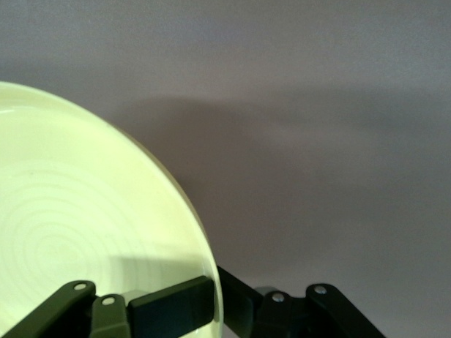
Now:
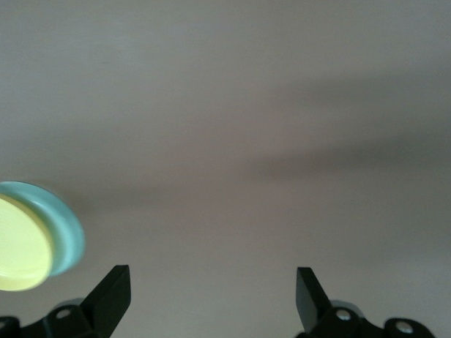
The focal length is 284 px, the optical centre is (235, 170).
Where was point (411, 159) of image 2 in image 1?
[278, 266]
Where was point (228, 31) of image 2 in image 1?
[43, 62]
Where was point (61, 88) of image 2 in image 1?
out of view
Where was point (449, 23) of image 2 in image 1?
[336, 122]
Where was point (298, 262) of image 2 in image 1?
out of view
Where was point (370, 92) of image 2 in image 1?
[235, 183]
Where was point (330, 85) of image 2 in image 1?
[183, 164]
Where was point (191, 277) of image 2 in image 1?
out of view
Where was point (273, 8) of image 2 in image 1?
[110, 47]
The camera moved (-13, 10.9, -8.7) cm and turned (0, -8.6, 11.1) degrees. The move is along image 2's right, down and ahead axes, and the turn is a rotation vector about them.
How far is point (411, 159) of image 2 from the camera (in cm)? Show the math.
Match in image 1: (278, 266)
Lens distortion: small
With the camera's turn undone = (278, 266) rotated by (0, 8.6, -11.1) degrees = (341, 255)
Parallax in y = 255 - 159 = 96 px
Pixels from centre = 255 - 170 = 85 px
Depth = (focal length × move down - pixels from centre × move ahead) / parallax = (284 × 10.9 - 85 × (-8.7)) / 96 = (3095.6 - (-739.5)) / 96 = 3835.1 / 96 = 39.9 cm
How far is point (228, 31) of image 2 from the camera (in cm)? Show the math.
Match in image 1: (43, 62)
Lens distortion: small
With the camera's turn undone = (43, 62) rotated by (0, 8.6, -11.1) degrees = (84, 103)
Parallax in x = 84 - 228 = -144 px
Pixels from centre = 84 - 235 = -151 px
Depth = (focal length × move right - pixels from centre × move ahead) / parallax = (284 × (-13) - (-151) × (-8.7)) / (-144) = (-3692 - 1313.7) / (-144) = -5005.7 / (-144) = 34.8 cm
